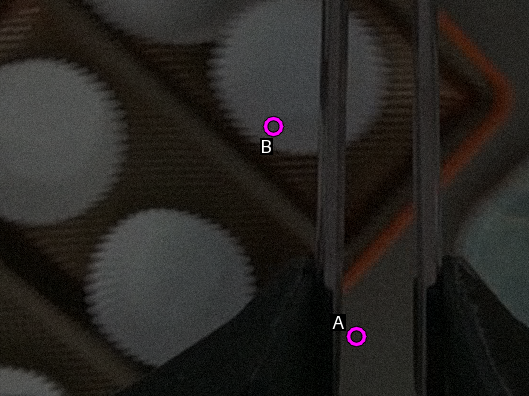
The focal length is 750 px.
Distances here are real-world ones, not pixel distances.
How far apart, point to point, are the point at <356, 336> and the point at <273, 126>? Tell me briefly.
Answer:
Best guess: 0.122 m.
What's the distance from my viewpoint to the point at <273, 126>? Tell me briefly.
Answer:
The camera is 0.342 m from the point at <273, 126>.
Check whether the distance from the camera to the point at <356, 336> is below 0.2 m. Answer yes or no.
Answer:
no
